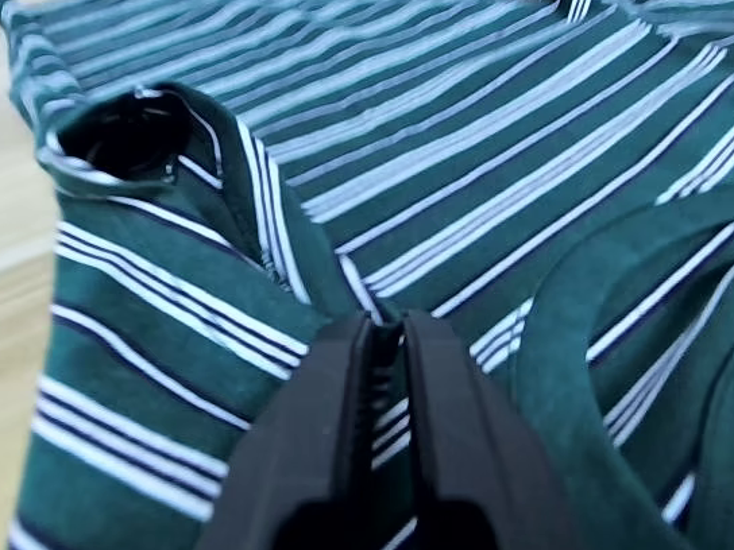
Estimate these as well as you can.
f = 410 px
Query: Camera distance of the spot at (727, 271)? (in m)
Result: 0.133 m.
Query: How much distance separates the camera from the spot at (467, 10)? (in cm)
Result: 25.2 cm.
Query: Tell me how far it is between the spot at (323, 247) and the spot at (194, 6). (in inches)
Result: 8.5 in.
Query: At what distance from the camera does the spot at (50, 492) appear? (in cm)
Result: 7.9 cm.
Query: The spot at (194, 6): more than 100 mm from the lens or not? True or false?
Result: True.
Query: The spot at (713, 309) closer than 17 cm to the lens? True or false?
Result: True.
